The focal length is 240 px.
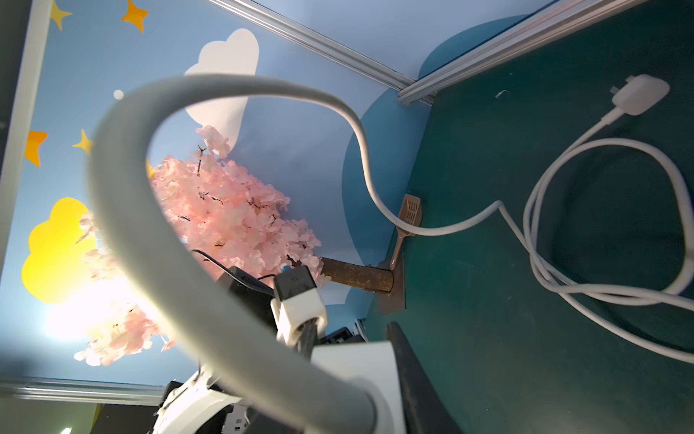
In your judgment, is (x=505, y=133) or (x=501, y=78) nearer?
(x=505, y=133)

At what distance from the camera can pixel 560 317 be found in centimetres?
29.5

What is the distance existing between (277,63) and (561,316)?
2.425 ft

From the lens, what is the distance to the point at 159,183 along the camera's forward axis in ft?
1.501

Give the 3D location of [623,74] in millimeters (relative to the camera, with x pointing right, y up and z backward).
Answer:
(334, 145, -292)

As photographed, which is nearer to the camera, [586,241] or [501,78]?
[586,241]

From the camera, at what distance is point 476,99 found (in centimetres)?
53.4

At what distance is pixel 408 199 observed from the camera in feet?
2.184

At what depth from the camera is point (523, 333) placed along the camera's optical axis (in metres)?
0.330

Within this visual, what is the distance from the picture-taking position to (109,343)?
1.247ft

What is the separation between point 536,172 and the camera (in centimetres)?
36.5

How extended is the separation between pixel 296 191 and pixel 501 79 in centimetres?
55.1

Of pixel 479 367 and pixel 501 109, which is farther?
pixel 501 109

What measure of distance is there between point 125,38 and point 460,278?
33.77 inches

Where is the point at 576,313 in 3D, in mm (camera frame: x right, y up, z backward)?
(265, -118, -282)

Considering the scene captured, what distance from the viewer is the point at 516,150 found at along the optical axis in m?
0.408

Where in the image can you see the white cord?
(124,225)

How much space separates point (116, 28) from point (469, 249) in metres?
0.863
